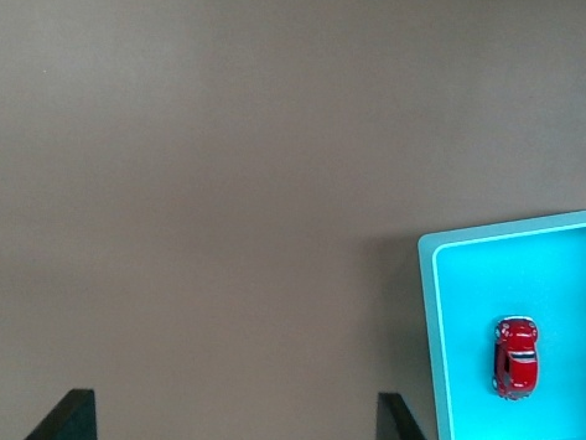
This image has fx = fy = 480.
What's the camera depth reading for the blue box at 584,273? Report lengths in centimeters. 58.5
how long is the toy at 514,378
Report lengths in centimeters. 10.3
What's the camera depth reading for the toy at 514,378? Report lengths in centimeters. 57.3
